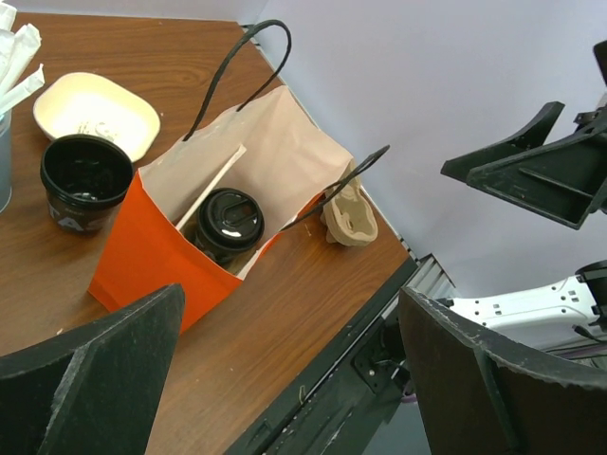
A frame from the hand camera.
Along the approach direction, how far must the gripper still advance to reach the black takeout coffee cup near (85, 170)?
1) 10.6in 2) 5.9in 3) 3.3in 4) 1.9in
1
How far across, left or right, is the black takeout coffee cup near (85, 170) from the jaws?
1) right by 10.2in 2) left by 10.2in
2
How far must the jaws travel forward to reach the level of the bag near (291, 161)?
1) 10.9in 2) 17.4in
1
